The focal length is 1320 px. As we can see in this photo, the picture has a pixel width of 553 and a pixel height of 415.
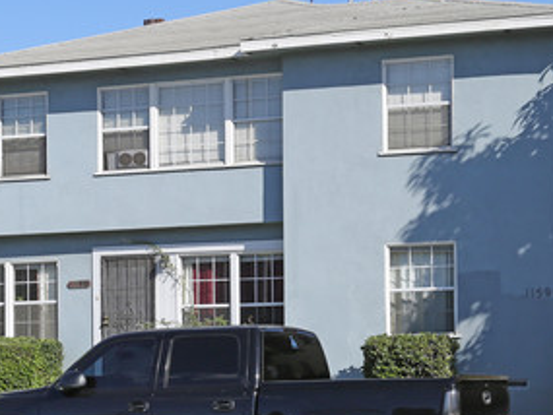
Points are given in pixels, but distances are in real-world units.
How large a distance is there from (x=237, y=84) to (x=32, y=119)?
3850 mm

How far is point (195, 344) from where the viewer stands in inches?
485

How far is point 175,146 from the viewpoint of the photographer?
2170cm

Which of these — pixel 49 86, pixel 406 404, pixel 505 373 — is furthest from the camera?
pixel 49 86

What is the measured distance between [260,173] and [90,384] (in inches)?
349

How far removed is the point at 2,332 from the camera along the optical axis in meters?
22.8

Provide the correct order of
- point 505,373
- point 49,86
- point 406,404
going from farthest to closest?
1. point 49,86
2. point 505,373
3. point 406,404

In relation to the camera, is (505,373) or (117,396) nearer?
(117,396)

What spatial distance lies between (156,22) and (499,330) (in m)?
11.2

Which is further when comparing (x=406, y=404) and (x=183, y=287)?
(x=183, y=287)

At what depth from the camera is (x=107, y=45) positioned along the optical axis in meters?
22.9

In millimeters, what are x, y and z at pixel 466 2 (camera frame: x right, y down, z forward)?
(3063, -3297, 21263)

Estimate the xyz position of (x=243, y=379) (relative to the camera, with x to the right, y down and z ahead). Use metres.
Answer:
(-0.30, 1.56, 12.06)

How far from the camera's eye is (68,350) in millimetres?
22088

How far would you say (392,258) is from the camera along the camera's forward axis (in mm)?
19978

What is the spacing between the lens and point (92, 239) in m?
22.3

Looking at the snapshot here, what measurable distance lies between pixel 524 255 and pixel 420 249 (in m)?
1.64

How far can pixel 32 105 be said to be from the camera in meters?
22.7

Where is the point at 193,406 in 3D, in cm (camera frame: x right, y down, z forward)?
(-76, 181, 1205)

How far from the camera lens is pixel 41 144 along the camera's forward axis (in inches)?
891

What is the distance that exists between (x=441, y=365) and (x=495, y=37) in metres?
4.89

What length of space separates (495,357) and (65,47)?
9.74 m
